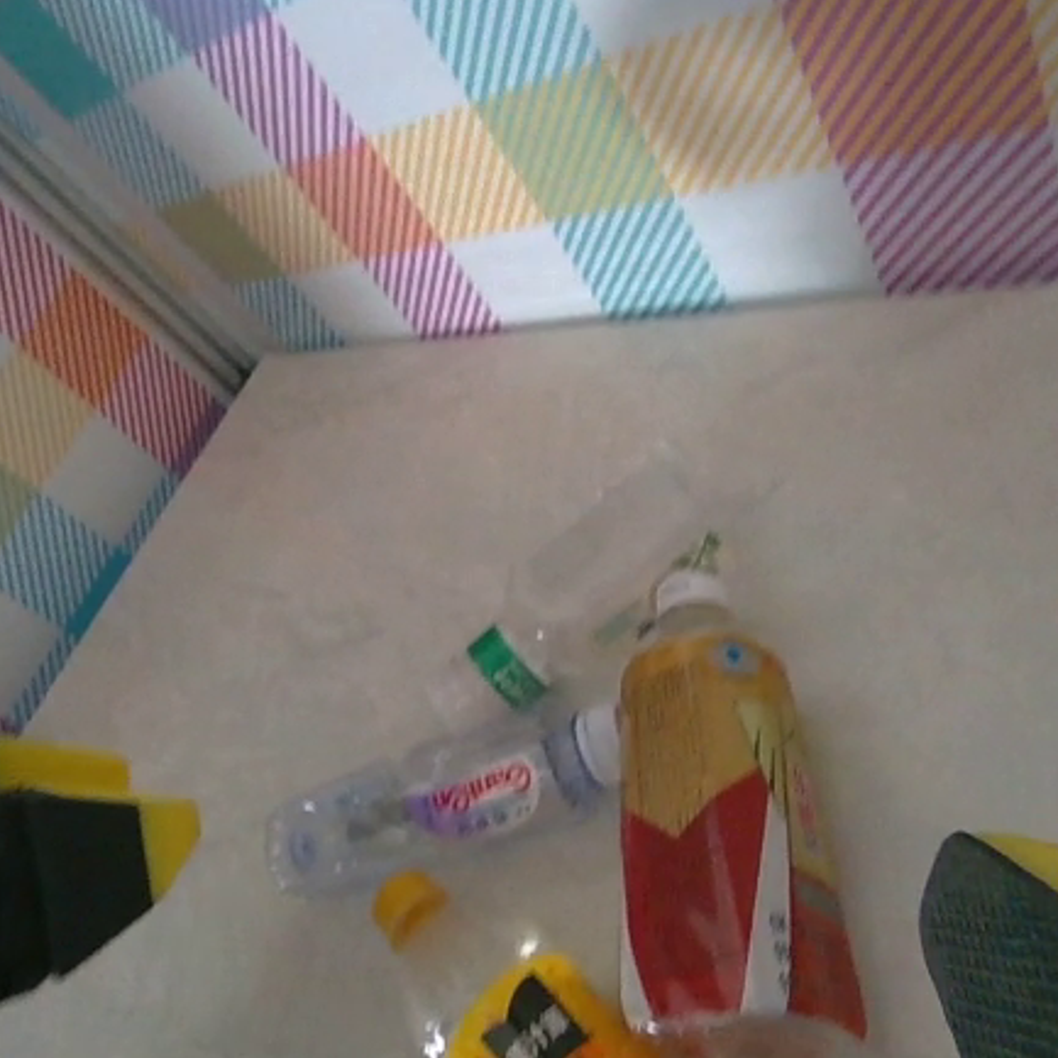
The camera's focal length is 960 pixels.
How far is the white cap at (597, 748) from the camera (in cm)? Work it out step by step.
Physical size: about 3.0 cm
Edges: (597, 707), (597, 780)
Size in the image = 780 - 707 = 73 px
Depth = focal length * physical size / size in the image = 960 * 3.0 / 73 = 39.5 cm
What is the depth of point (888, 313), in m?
0.484
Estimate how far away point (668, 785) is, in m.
0.336
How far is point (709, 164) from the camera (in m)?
0.485
